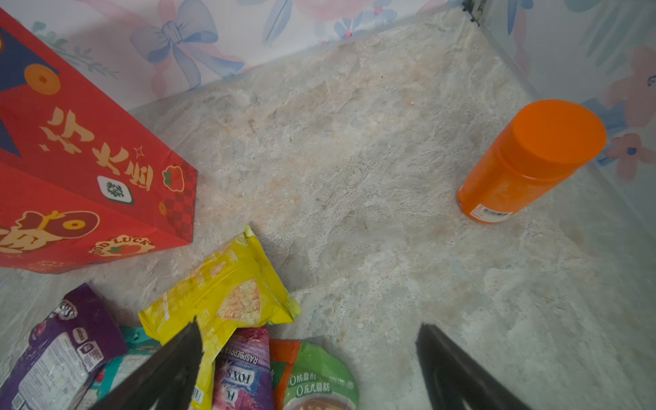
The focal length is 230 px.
Input: A hand sweeping in sideways from the left side of the frame would come level with which one first, the orange bottle near (525, 166) or the yellow packet near (227, 295)?
Output: The yellow packet.
Input: Which is horizontally closer to the image's right edge, the orange bottle near (525, 166) or the yellow packet near (227, 295)?
Output: The orange bottle.
Input: Ranked by vertical place in the image, with rank 1 nearest the top edge, which of the yellow packet near (227, 295) or the orange bottle near (525, 166) has the higher-numbered rank?
Output: The yellow packet.
